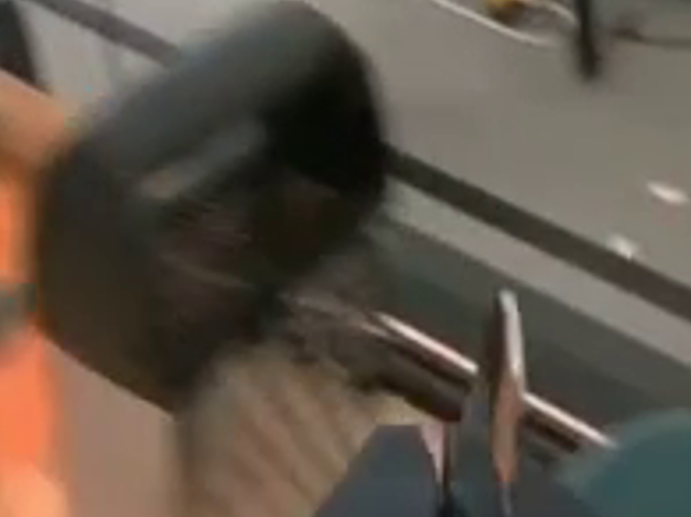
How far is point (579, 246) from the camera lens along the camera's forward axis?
1.91 metres

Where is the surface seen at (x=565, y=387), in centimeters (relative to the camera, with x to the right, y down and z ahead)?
(14.7, 8.7, 77.0)

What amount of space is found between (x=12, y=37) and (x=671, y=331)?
1296mm

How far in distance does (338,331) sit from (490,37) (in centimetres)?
207.9

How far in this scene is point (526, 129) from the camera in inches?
84.34

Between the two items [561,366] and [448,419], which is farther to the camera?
[561,366]

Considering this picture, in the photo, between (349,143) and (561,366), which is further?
(561,366)

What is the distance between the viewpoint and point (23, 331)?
55.1 centimetres

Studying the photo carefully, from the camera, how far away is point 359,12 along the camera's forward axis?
244.1cm

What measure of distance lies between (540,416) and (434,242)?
1.204 feet

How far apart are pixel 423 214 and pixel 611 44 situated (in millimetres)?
681

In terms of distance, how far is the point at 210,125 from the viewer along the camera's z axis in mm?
294

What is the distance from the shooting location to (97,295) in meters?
0.30

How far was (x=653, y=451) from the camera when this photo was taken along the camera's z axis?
0.37 metres

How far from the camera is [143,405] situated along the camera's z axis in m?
0.32

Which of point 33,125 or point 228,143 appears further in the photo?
point 33,125

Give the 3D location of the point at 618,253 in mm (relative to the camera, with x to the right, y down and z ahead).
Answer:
(450, -9, 1901)
